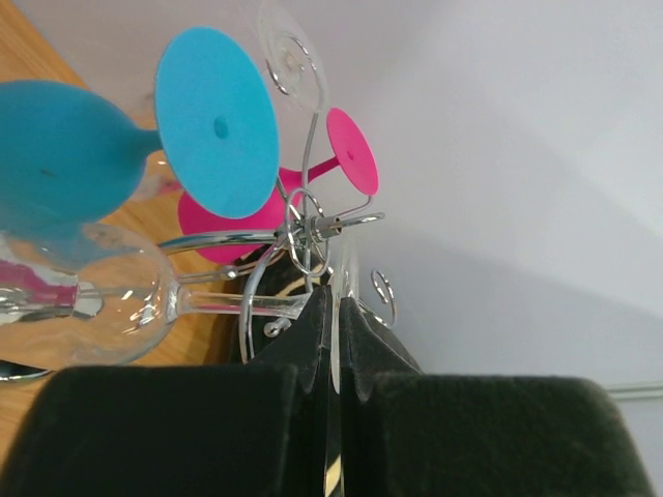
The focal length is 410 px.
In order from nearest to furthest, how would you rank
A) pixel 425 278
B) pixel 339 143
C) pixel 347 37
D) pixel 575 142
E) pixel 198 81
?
pixel 198 81 < pixel 339 143 < pixel 347 37 < pixel 575 142 < pixel 425 278

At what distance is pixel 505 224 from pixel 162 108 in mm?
554

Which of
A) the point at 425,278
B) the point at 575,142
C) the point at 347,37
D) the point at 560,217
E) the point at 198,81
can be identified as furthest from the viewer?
the point at 425,278

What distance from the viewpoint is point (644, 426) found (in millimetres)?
843

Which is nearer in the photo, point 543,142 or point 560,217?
point 543,142

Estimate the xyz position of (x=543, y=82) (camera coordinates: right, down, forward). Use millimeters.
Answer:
(227, -188, 443)

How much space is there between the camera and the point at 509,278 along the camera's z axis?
68.7 centimetres

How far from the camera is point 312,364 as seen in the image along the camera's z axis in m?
0.08

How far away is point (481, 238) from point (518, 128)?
18.9 cm

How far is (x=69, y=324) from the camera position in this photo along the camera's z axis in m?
0.19

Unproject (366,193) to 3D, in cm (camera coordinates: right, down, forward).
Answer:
(2.3, -4.8, 33.1)

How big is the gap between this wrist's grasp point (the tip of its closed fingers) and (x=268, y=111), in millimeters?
101

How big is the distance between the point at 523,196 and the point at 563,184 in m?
0.05

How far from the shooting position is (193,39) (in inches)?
5.95

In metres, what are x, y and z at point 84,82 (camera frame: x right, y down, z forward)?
(-0.317, -0.213, 0.500)

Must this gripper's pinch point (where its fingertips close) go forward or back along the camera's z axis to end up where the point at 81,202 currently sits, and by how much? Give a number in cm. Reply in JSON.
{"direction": "forward", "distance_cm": 6.5}

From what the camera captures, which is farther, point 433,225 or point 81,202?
point 433,225

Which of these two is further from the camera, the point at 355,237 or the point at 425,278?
the point at 425,278

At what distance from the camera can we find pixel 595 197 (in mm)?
545

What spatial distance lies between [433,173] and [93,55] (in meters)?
0.44

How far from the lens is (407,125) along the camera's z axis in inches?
19.70

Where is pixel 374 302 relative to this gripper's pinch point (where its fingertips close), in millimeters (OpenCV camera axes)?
(71, 79, 630)

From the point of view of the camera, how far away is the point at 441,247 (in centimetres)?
65.1

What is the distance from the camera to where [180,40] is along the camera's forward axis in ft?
0.47

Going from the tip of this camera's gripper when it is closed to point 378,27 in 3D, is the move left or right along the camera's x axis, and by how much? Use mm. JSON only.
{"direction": "right", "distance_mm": 43}

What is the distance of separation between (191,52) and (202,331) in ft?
1.65

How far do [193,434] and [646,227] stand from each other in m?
0.71
